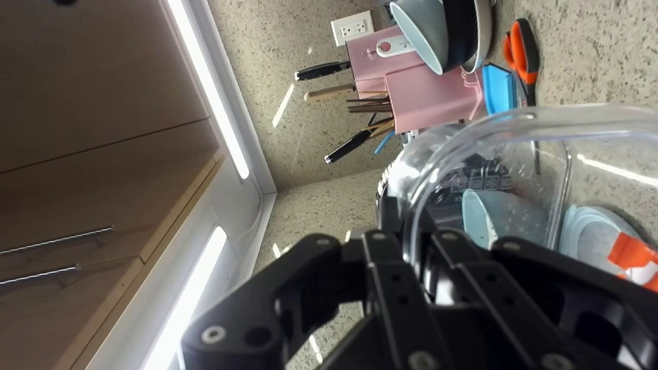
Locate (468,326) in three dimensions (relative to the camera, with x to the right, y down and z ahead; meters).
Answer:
(0.033, 0.034, 0.089)

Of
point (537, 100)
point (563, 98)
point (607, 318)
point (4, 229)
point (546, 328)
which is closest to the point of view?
point (546, 328)

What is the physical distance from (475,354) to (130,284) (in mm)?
521

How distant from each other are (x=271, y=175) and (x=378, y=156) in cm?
35.5

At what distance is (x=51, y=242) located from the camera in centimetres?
62.7

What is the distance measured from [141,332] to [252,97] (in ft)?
2.506

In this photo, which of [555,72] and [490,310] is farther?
[555,72]

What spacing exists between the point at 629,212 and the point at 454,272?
337 millimetres

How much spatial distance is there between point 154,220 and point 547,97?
1.951ft

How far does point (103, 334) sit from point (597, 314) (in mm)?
490

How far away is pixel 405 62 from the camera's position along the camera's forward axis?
2.372 feet

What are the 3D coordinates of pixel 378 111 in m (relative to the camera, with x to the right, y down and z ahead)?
(0.097, -0.145, 0.742)

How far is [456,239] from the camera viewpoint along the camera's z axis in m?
0.127

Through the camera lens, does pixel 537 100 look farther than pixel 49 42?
No

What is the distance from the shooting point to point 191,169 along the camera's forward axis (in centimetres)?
80.1

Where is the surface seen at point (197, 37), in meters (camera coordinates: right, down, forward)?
(-0.345, -0.390, 1.000)

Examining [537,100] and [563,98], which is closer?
[563,98]

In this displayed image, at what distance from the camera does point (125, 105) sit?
0.842 meters

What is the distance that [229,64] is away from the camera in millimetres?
1094

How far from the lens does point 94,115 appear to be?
85.2 centimetres

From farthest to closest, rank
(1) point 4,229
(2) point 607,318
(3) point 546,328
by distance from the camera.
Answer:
(1) point 4,229 > (2) point 607,318 > (3) point 546,328

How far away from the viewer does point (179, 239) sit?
0.686 meters

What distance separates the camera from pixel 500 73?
1.884 feet
